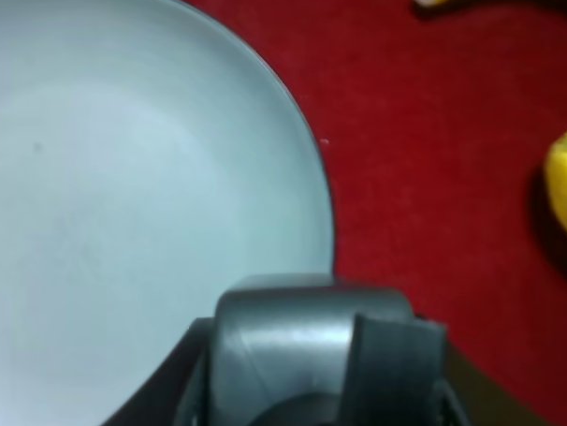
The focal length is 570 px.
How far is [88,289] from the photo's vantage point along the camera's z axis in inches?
10.10

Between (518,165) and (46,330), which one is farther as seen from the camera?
(518,165)

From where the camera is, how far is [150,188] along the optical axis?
262mm

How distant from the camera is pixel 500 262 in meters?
0.289

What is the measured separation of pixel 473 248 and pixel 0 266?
0.222m

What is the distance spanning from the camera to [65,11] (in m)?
0.258

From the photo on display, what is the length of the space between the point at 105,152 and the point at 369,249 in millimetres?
133

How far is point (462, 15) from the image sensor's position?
29.5 centimetres

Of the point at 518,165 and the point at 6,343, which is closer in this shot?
the point at 6,343

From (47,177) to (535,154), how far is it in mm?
239

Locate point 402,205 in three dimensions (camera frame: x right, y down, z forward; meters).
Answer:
(0.060, -0.004, 0.285)

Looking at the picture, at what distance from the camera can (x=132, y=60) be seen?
0.263 m

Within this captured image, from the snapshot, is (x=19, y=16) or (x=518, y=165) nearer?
(x=19, y=16)

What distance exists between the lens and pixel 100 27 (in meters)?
0.261

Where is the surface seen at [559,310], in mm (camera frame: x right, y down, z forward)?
(140, 50, 292)

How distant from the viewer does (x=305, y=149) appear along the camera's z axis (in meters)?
0.260

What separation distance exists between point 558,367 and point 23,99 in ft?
0.942

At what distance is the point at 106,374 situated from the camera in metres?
0.253

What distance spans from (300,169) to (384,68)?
73mm

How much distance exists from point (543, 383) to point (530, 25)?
184 millimetres

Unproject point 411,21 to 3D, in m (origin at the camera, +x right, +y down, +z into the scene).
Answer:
(0.065, -0.098, 0.292)
